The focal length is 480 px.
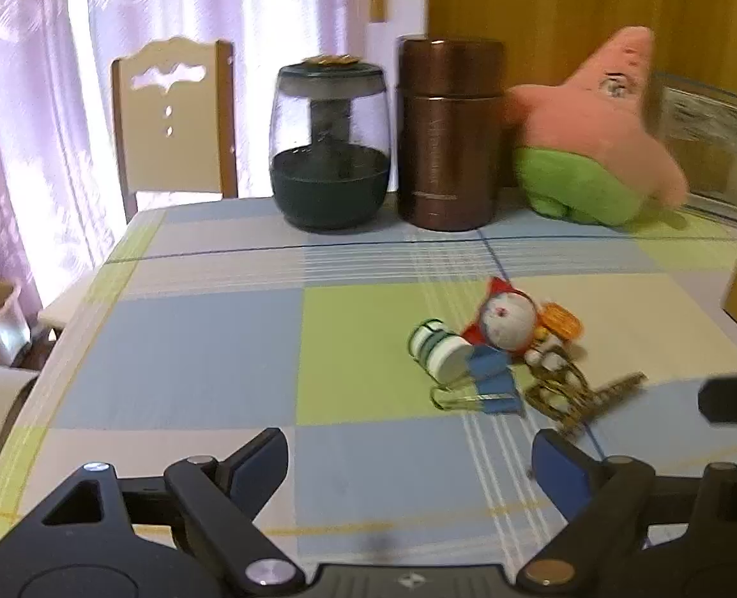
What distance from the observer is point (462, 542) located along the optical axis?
0.684ft

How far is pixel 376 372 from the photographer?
0.312 m

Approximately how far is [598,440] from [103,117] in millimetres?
1432

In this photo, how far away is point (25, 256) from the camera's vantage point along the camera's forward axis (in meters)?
1.366

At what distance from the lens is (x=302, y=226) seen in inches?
19.14

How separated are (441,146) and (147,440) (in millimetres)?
353

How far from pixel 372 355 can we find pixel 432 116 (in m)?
0.237

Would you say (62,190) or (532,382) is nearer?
(532,382)

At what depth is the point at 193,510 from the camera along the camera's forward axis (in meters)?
0.076

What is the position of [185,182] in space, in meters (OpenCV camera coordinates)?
(-0.455, -0.289, 1.099)

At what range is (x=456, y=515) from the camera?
22.1 cm

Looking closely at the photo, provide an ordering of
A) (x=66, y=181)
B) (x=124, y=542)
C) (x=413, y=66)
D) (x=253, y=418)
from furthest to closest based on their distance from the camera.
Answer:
(x=66, y=181) > (x=413, y=66) > (x=253, y=418) > (x=124, y=542)

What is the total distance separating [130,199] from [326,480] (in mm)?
1194

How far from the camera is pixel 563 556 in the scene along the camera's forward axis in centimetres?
6.0

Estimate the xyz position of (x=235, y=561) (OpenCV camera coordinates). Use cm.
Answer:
(-2.1, 3.9, 6.2)

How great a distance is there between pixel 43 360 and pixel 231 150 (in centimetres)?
108.3

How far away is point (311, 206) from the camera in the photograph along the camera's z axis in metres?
0.454

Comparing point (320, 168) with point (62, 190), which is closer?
point (320, 168)

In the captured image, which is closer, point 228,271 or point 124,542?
point 124,542

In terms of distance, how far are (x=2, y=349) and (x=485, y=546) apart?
1.682 m

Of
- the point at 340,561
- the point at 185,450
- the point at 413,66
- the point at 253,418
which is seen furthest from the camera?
the point at 413,66

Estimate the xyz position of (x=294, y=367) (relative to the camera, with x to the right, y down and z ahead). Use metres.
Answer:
(-0.050, 0.046, 0.315)

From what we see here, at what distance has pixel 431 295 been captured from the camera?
1.264 feet
